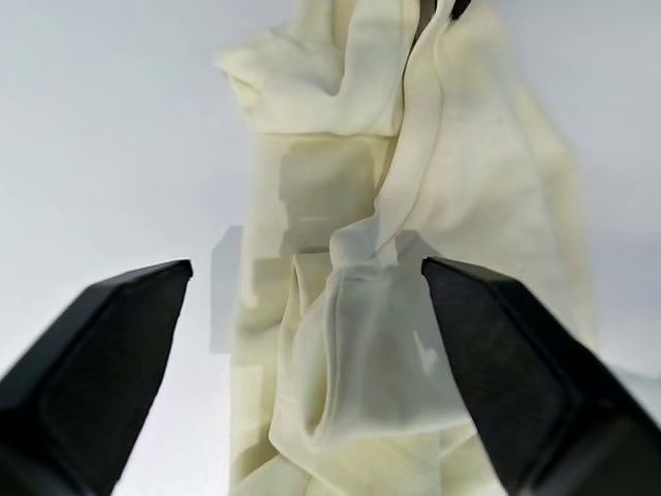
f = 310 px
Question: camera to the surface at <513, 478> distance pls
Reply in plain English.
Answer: The distance from the camera to the surface at <513, 478> comes out to 61 millimetres.

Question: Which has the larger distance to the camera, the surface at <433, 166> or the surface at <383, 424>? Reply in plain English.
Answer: Looking at the surface at <433, 166> and the surface at <383, 424>, the one further back is the surface at <433, 166>.

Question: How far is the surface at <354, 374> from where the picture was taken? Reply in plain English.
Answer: From the viewpoint of this photo, the surface at <354, 374> is 90 millimetres away.

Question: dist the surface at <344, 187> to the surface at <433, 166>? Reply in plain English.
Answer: The surface at <433, 166> lies at a distance from the surface at <344, 187> of about 37 millimetres.

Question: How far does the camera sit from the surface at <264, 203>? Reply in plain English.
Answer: Along the camera's viewing axis, the surface at <264, 203> is 134 millimetres out.

